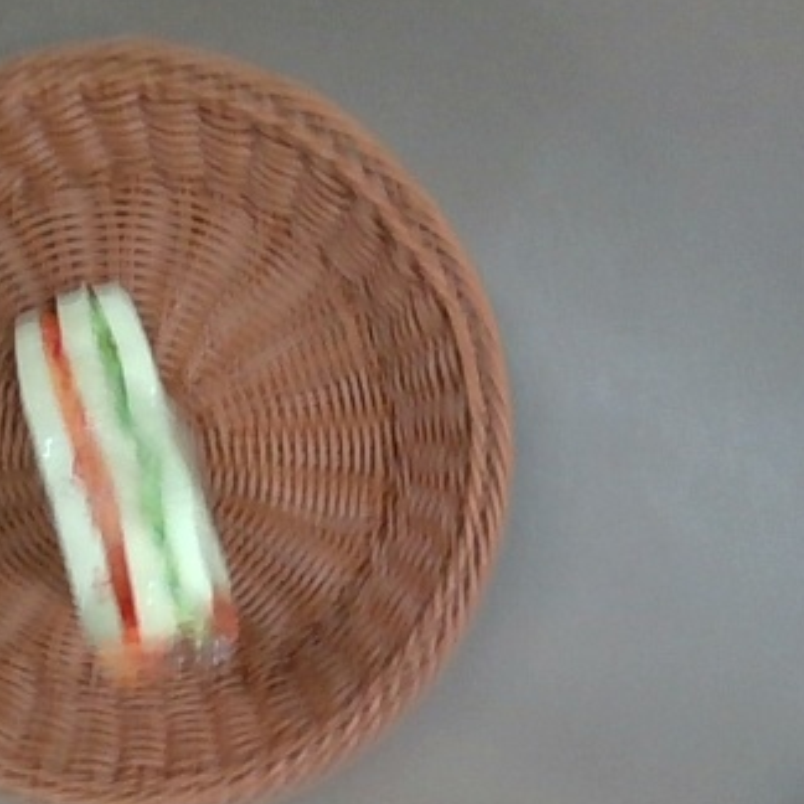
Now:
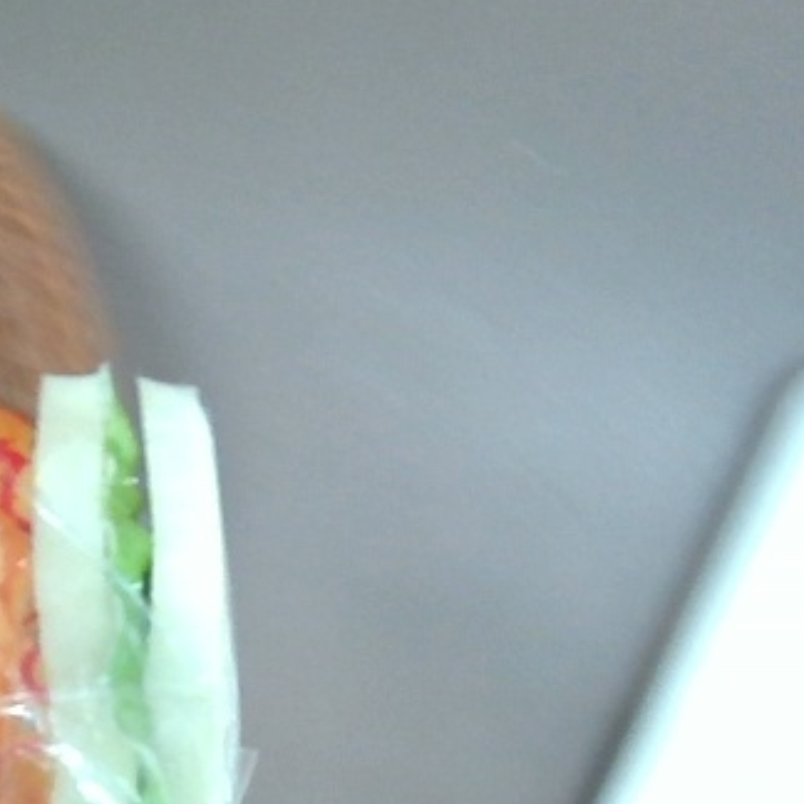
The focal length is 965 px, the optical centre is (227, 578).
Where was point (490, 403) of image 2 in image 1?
[798, 571]
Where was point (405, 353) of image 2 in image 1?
[739, 516]
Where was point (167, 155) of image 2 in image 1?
[586, 306]
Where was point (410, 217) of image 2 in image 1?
[778, 402]
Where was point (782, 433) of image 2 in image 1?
out of view
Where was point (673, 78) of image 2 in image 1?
out of view
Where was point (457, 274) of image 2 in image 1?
[803, 458]
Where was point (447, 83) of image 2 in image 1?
out of view
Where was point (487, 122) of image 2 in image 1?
out of view
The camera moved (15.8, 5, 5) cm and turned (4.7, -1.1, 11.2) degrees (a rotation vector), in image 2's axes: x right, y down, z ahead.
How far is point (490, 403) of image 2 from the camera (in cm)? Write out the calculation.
Match in image 1: (798, 571)
Lens distortion: small
Corrected for the turn = (798, 571) rotated by (-4.7, 1.1, -11.2) degrees = (817, 536)
Parallax in x = 817 - 490 = 327 px
Pixels from centre = 817 - 227 = 590 px
Depth = (focal length * move right - pixels from centre * move ahead) / parallax = (965 * 15.8 - 590 * 5) / 327 = (15247 - 2950) / 327 = 12297 / 327 = 37.6 cm
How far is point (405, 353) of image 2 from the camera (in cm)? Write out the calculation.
Match in image 1: (739, 516)
Lens distortion: small
Corrected for the turn = (739, 516) rotated by (-4.7, 1.1, -11.2) degrees = (745, 494)
Parallax in x = 745 - 405 = 340 px
Pixels from centre = 745 - 227 = 518 px
Depth = (focal length * move right - pixels from centre * move ahead) / parallax = (965 * 15.8 - 518 * 5) / 340 = (15247 - 2590) / 340 = 12657 / 340 = 37.2 cm
